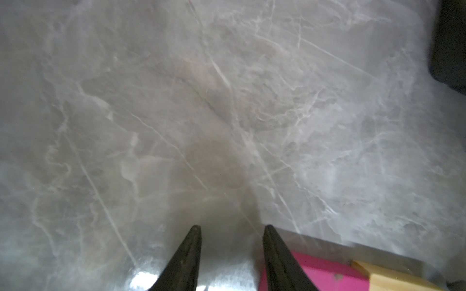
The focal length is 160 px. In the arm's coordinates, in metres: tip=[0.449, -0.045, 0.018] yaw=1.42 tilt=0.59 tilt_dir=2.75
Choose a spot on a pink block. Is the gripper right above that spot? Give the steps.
Pink block: at (332, 276)
Going straight down, the gripper lands at: (230, 231)
Offset right in the picture: about 0.057 m
Offset up in the picture: about -0.021 m
Picture right, in the arm's axes = (cos(yaw), sin(yaw)) = (cos(1.42), sin(1.42)) = (0.150, 0.989)
Picture up, in the arm's axes = (-sin(yaw), cos(yaw)) = (-0.989, 0.150)
Move = offset right * picture right + offset up * picture up = 0.057 * (0.150, 0.989) + (-0.021) * (-0.989, 0.150) = (0.029, 0.053) m
Goal = tip + move = (0.449, -0.045) + (0.029, 0.053) = (0.478, 0.008) m
Length of the move = sqrt(0.029^2 + 0.053^2) = 0.060 m
Lined up (within 0.02 m)? 0.060 >= 0.02, so no
